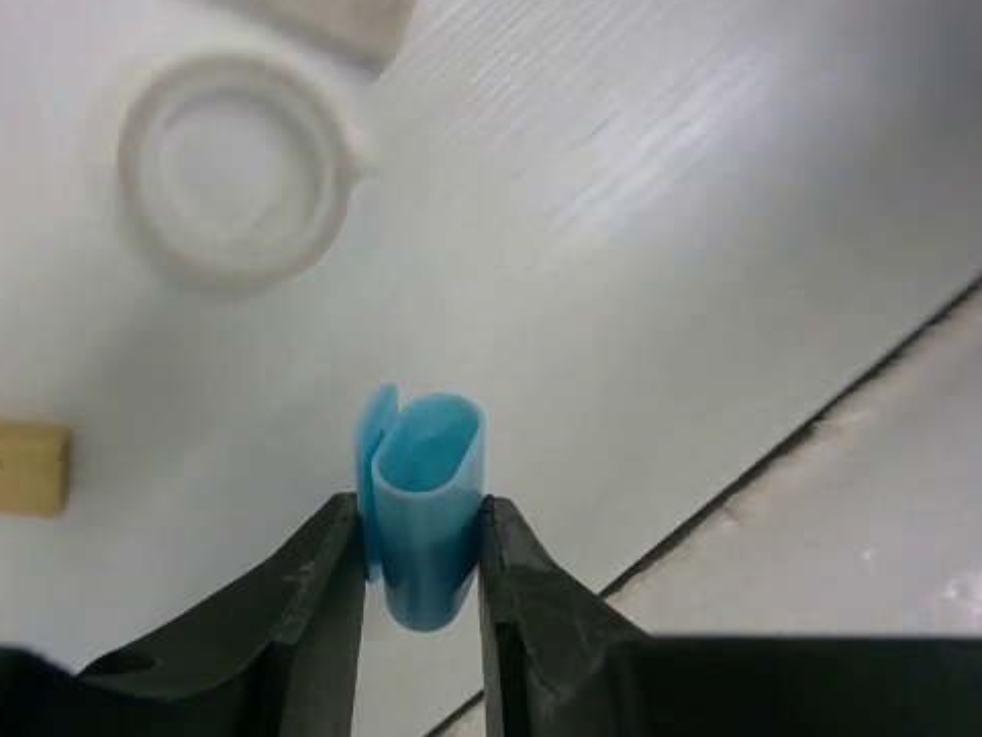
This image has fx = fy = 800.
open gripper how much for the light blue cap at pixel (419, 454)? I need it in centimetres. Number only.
1.9
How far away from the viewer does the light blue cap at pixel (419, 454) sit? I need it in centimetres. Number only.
12.6
